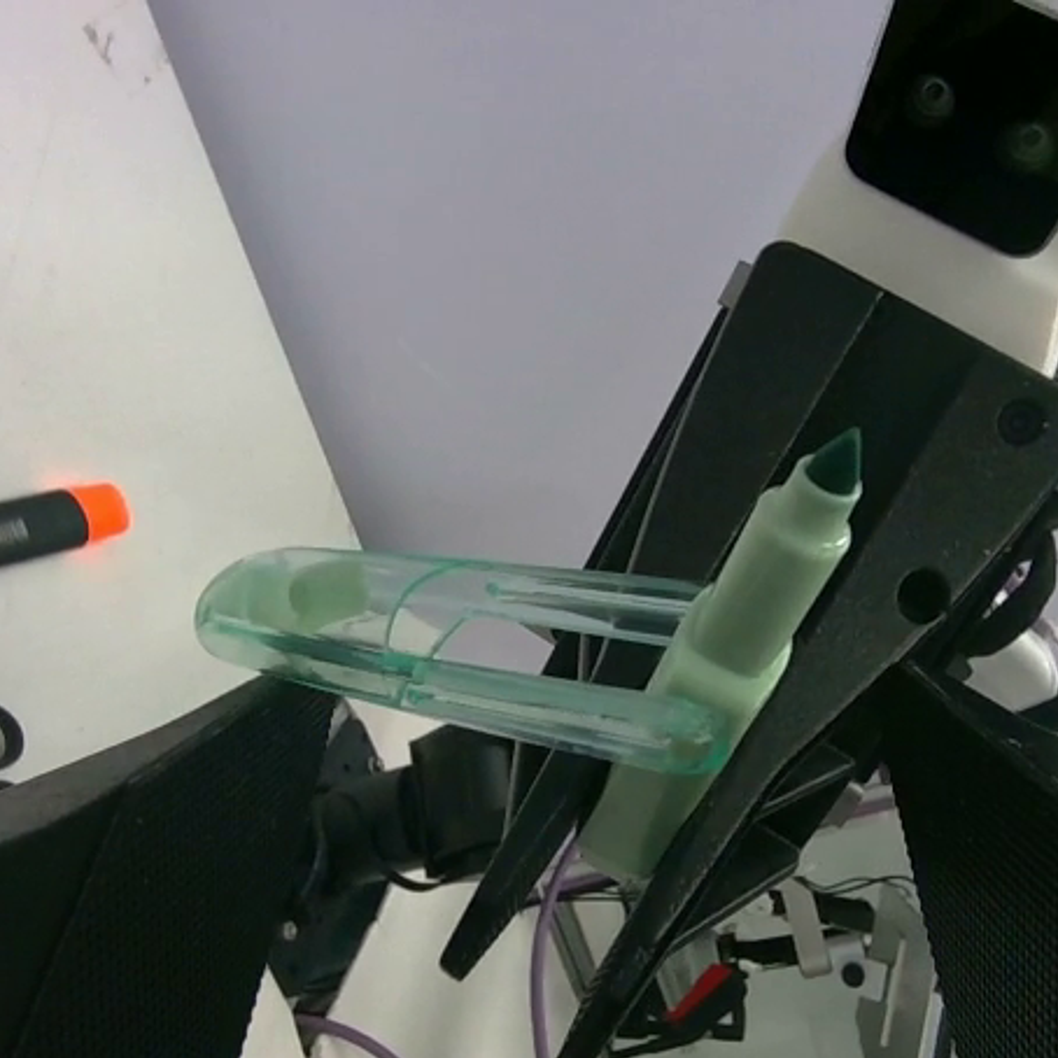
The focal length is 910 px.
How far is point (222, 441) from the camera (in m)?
0.584
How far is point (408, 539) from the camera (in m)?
0.805
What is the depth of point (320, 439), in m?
0.777
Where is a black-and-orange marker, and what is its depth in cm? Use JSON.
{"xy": [24, 527], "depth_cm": 37.7}
